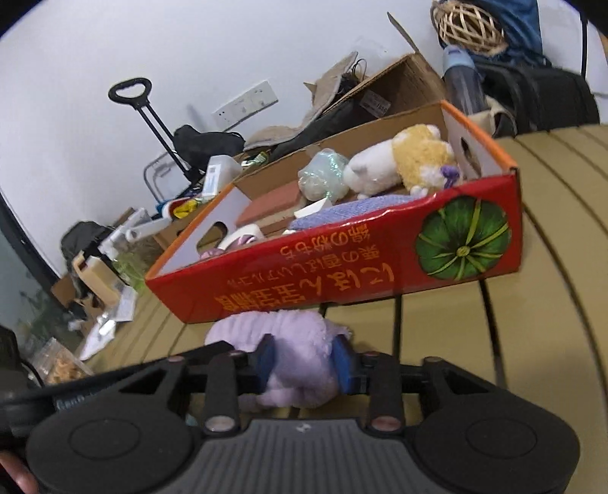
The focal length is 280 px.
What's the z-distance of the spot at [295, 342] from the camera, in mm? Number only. 143
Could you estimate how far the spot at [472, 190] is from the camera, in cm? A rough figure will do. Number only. 12
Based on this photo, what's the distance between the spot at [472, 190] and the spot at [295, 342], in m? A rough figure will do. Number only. 0.12
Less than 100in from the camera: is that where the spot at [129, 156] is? Yes.
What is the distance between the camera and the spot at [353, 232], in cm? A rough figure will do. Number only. 15
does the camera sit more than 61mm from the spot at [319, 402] Yes.
